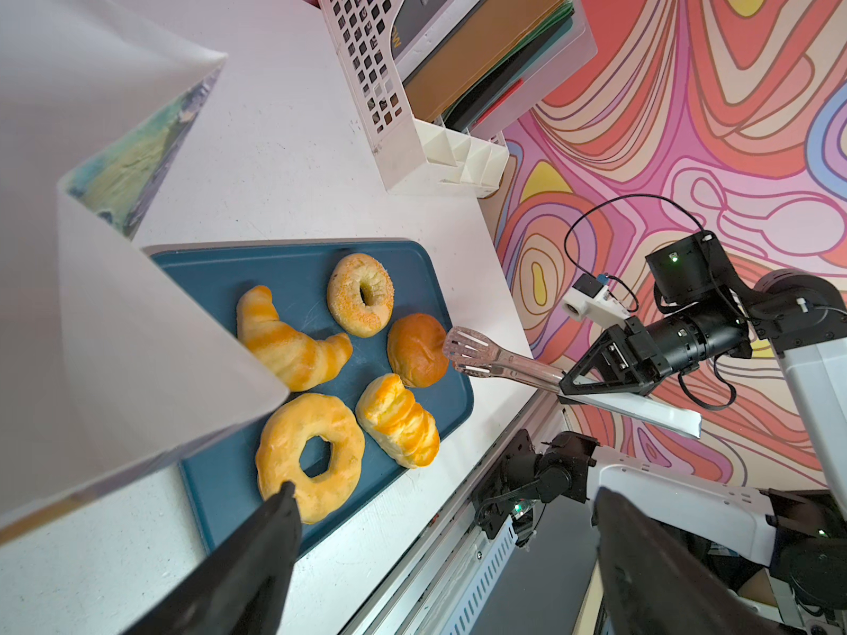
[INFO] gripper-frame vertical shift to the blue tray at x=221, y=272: Down 28 millimetres
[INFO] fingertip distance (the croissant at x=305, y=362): 263 millimetres
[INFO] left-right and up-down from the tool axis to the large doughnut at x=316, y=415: Left 118 millimetres and down 141 millimetres
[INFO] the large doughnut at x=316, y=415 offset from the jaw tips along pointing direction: 194 millimetres
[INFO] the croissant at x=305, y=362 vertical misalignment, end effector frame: Down 97 millimetres
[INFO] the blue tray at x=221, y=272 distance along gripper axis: 247 millimetres
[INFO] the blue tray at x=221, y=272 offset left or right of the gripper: Left 205 millimetres
